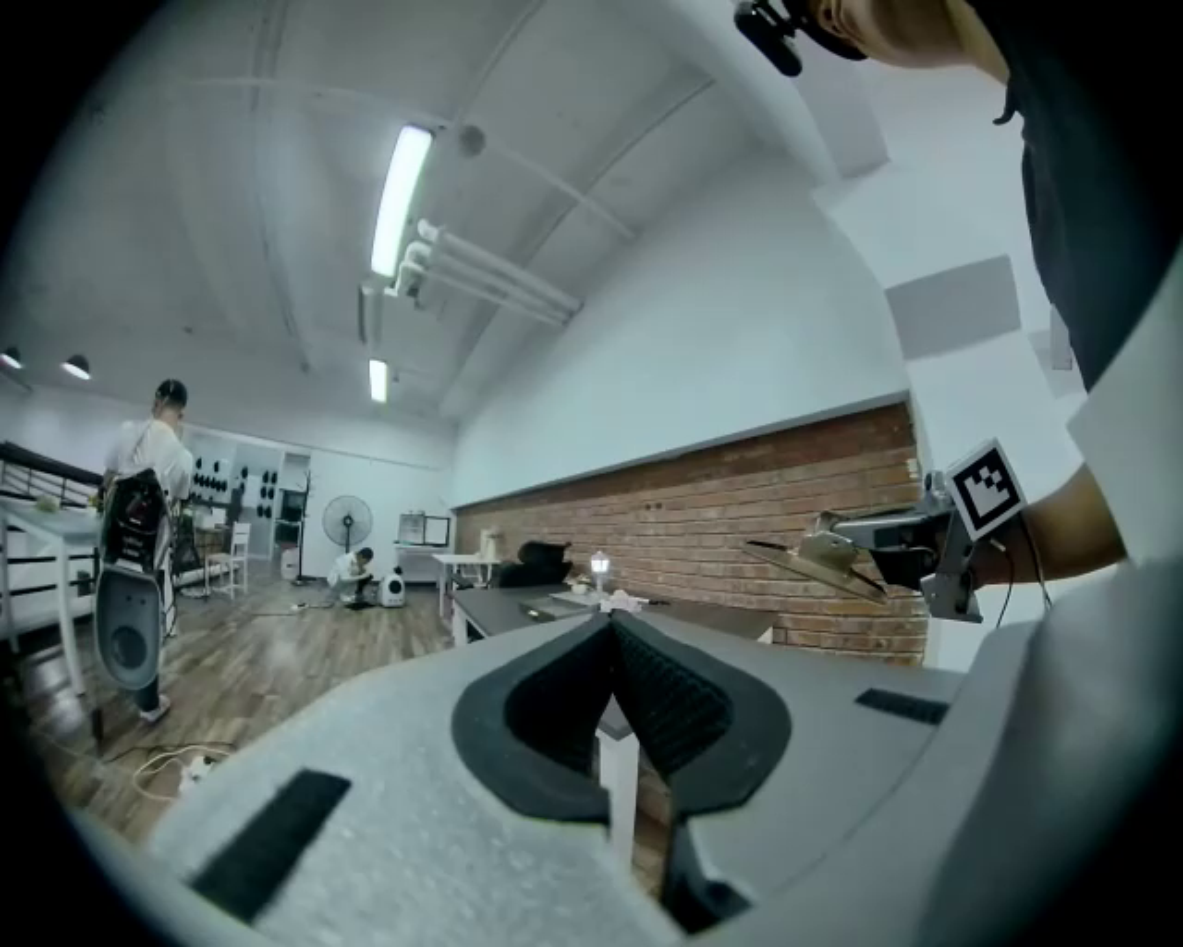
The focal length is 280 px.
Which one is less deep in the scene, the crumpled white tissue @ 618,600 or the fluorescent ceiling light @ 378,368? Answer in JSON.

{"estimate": "crumpled white tissue"}

